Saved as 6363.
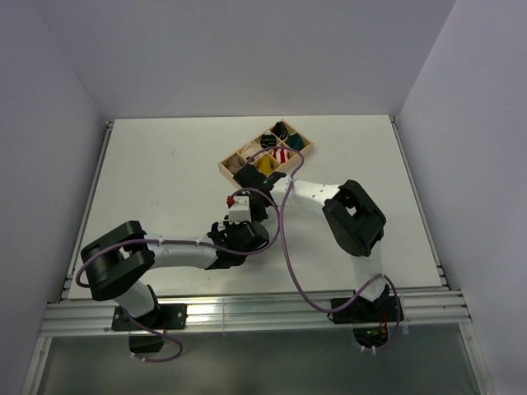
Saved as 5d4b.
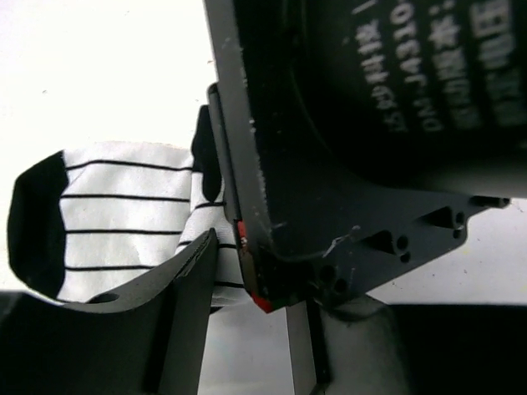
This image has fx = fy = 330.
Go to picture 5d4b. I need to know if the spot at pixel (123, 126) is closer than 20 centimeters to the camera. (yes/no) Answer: yes
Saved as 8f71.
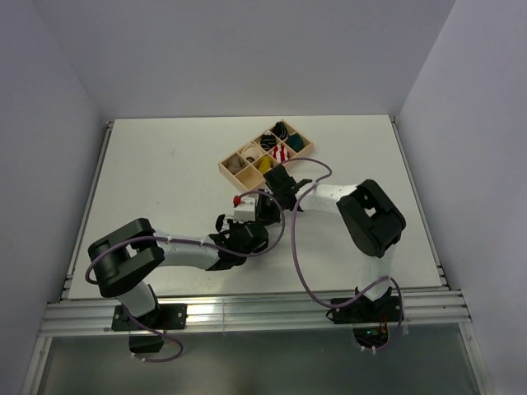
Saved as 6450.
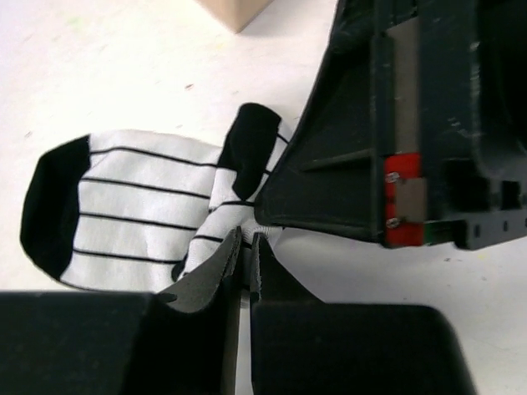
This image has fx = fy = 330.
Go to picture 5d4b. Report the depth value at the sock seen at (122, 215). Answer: 16.9 centimeters
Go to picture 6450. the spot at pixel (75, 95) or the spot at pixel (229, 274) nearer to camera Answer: the spot at pixel (229, 274)
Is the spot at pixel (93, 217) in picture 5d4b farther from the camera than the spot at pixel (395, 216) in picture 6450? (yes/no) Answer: yes
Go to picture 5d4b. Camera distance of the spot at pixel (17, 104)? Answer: 16.8 centimeters
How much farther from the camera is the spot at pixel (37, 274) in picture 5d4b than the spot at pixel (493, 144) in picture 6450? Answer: 8.7 centimeters
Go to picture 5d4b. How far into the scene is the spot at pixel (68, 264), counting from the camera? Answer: 16.1 centimeters
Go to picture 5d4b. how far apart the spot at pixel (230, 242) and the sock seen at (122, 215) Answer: 6.1 centimeters
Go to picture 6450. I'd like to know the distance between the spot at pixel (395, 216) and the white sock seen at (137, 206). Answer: 12.5 centimeters
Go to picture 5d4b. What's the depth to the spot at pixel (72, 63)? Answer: 17.3 centimeters
